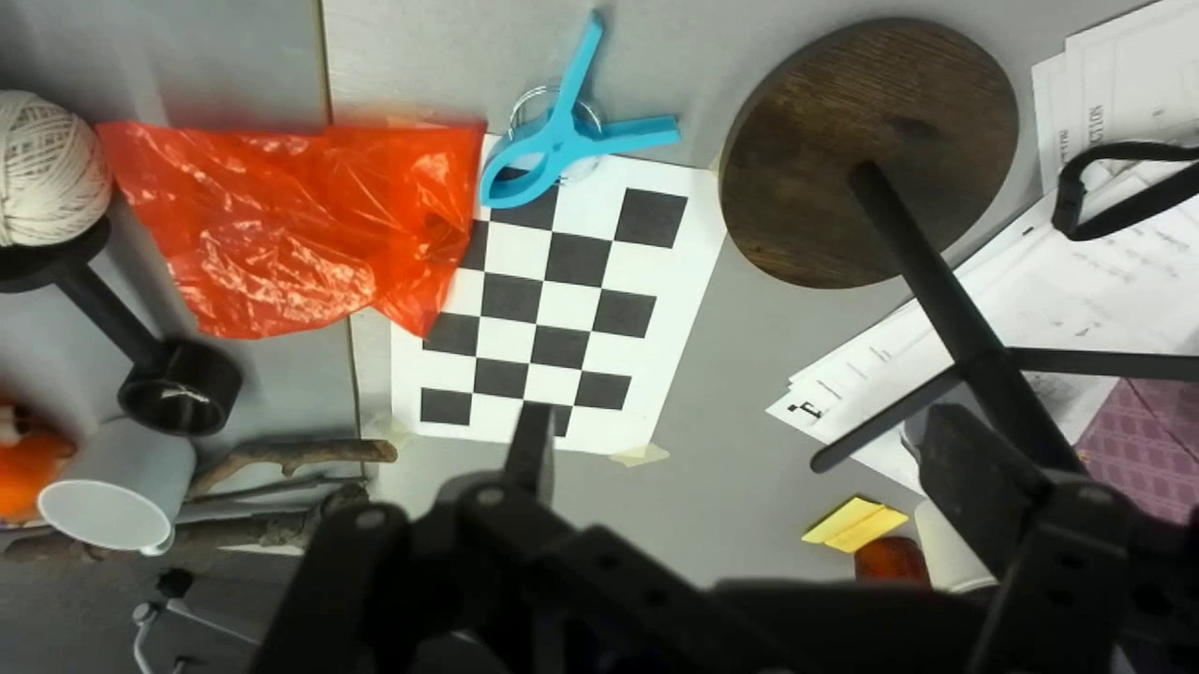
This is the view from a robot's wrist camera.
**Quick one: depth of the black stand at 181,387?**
48.8 centimetres.

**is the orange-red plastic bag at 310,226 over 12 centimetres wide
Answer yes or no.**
Yes.

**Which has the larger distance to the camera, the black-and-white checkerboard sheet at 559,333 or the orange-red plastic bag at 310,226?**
The black-and-white checkerboard sheet.

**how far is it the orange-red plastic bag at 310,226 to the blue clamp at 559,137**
16.1 centimetres.

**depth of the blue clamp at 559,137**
38.1 centimetres.

